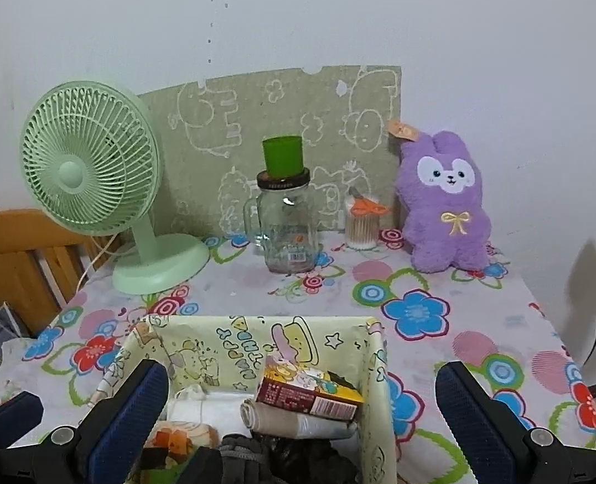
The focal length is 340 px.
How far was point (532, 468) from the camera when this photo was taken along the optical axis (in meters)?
0.05

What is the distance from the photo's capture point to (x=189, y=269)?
0.51 m

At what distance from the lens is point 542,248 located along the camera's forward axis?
58.6 cm

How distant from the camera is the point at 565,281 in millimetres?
615

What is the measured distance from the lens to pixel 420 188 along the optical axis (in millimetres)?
465

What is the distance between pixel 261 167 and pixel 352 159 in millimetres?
155

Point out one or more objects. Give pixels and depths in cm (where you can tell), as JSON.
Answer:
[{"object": "flower-print tablecloth", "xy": [487, 299], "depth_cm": 39.3}, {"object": "purple plush rabbit", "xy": [448, 204], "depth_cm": 44.3}, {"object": "brown-and-yellow carton", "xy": [310, 388], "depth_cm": 21.5}, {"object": "clear glass handled jar", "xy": [288, 227]}, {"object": "rolled beige cloth", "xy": [292, 424], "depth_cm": 20.7}, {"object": "black crumpled fabric", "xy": [319, 464], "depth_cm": 18.9}]

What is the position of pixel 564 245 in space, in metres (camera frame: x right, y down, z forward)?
(0.578, -0.005, 0.577)

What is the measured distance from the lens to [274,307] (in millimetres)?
428

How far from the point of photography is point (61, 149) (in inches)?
12.98

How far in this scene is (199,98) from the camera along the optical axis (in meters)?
0.53

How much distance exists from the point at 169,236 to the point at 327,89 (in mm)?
375

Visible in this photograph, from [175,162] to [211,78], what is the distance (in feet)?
0.54

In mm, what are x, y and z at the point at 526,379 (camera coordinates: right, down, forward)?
(235, 136, 271)

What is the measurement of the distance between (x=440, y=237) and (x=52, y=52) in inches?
30.97

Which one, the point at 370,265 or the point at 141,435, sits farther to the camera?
the point at 370,265

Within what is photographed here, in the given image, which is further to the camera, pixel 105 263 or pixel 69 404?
pixel 105 263

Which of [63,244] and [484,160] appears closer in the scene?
[484,160]
